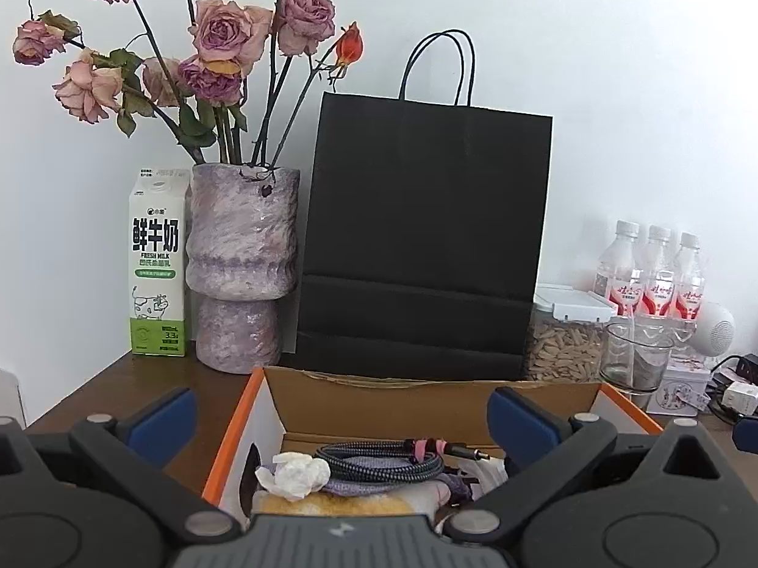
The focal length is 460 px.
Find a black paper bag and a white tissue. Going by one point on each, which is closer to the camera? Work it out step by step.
Black paper bag: at (426, 198), depth: about 46.5 cm
White tissue: at (301, 473), depth: about 22.6 cm
Compare the depths: 22.6 < 46.5
Closer: white tissue
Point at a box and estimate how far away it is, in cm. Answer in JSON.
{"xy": [155, 245], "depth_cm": 51.1}
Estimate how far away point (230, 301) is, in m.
0.501
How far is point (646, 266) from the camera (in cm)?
51.8
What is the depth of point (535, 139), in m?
0.429
